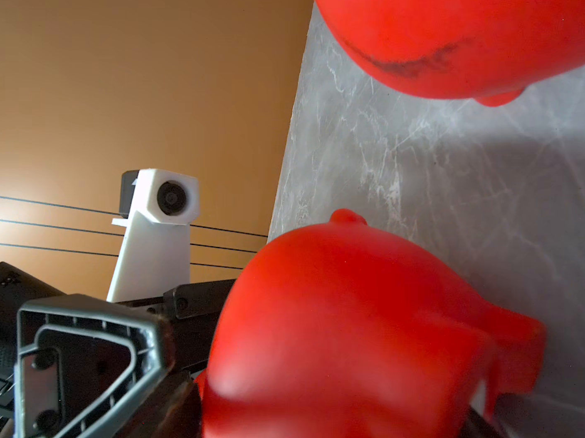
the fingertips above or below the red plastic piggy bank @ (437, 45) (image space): below
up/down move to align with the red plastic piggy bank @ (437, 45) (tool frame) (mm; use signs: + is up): +97
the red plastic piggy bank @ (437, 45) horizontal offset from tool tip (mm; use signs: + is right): +29
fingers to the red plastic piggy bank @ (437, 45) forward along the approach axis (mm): 18
